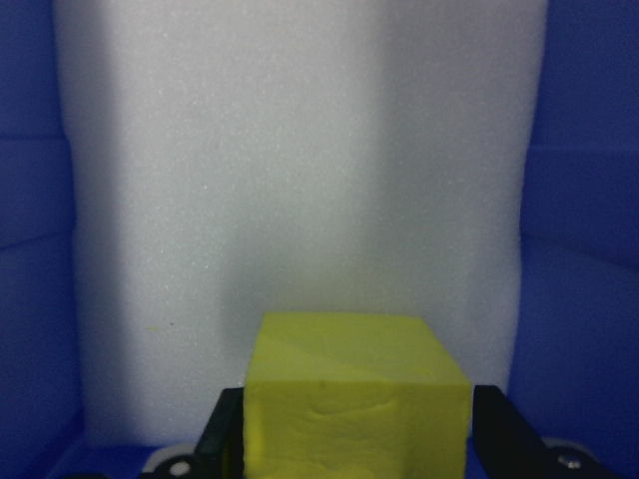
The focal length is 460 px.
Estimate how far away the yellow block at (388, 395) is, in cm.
12.4
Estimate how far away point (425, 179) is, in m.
0.172
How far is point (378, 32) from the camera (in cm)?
16.3
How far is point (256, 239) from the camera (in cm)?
17.4
